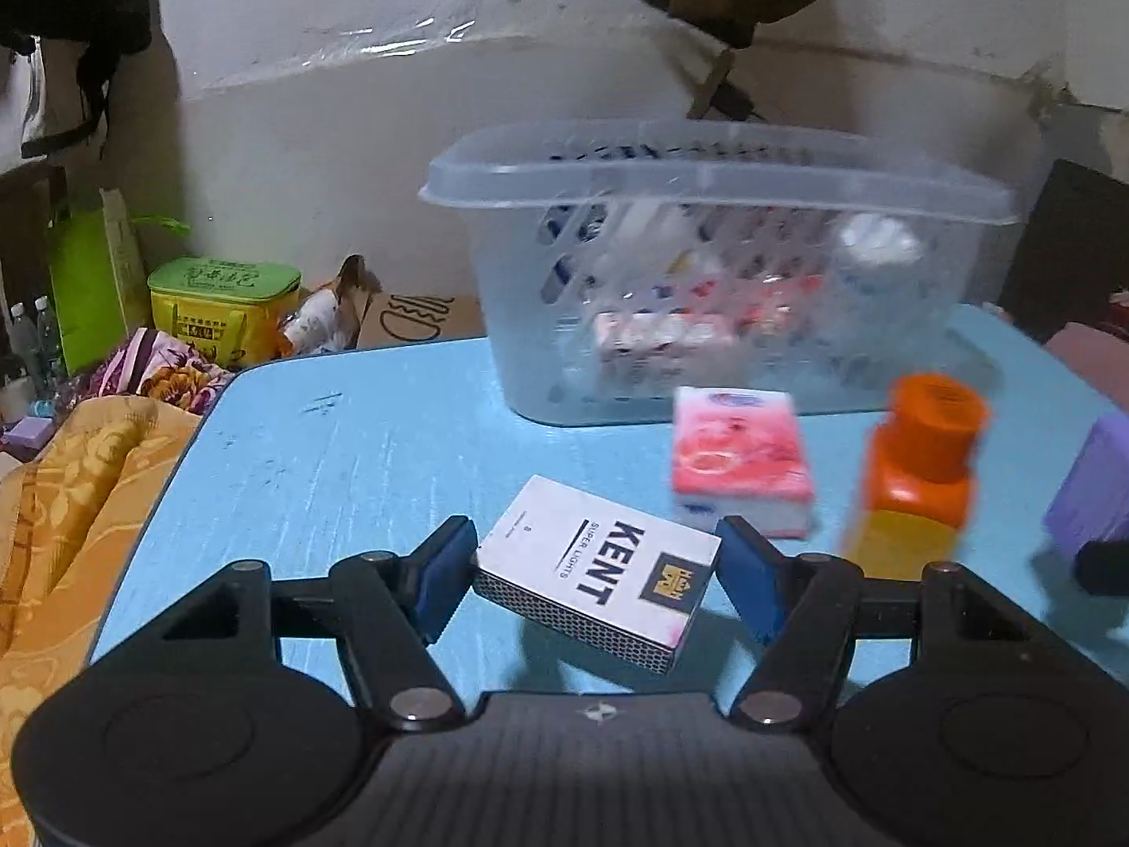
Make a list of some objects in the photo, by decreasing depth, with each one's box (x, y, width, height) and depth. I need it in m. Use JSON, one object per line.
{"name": "cardboard box", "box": [357, 291, 128, 58], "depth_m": 0.982}
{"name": "yellow container", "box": [148, 258, 153, 110], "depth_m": 0.812}
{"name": "clear plastic basket", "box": [422, 120, 595, 305], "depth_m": 0.233}
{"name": "pink soap box", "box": [671, 387, 142, 151], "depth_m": 0.222}
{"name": "orange bottle", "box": [845, 374, 143, 205], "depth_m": 0.154}
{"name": "cardboard box", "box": [473, 476, 247, 198], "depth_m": 0.125}

